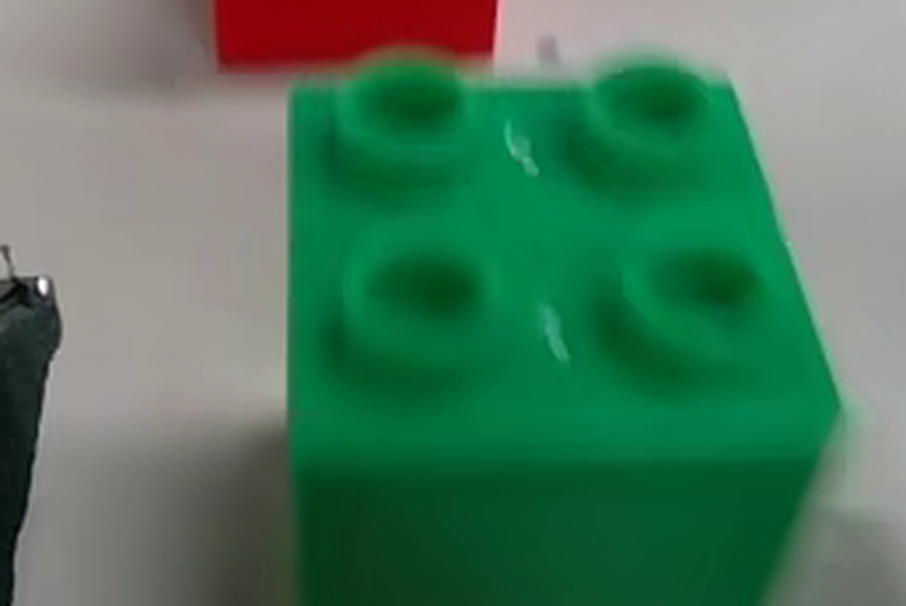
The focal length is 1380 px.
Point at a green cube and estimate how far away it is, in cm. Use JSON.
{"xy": [564, 408], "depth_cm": 7.9}
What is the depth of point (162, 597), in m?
0.105
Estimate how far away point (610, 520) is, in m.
0.082
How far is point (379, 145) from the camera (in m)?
0.090
